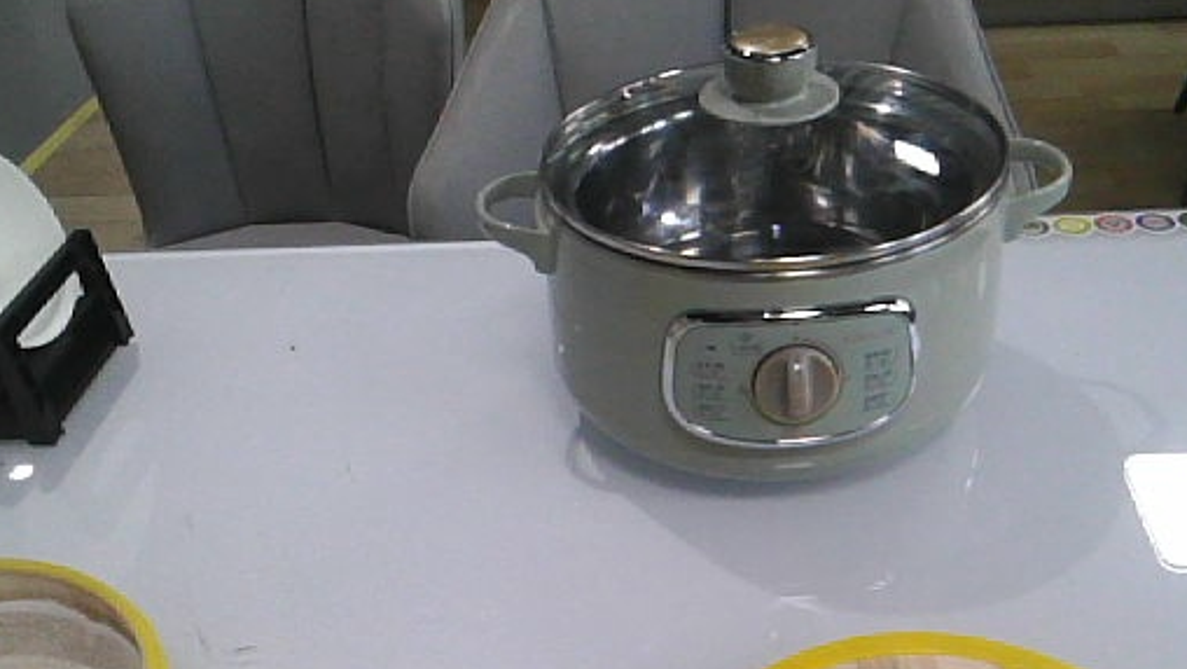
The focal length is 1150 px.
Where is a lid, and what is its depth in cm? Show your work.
Location: (678, 143)
Edge pixels: (545, 148), (1005, 148)
Span in pixels = 1005 - 545 = 460 px
Physical span ≈ 23.4 cm
Depth = focal length · physical span / span in pixels = 1150 · 23.4 / 460 = 58.5 cm
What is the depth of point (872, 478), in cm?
61.2
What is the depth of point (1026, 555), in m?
0.563
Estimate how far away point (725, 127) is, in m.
0.570
